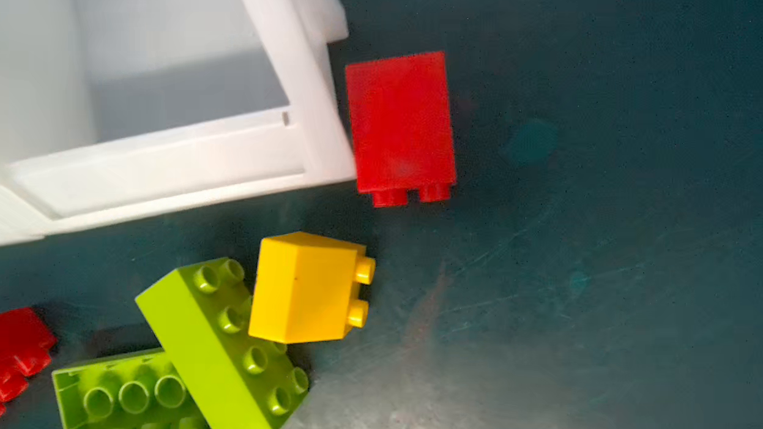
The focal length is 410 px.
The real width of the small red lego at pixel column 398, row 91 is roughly 3.1cm.
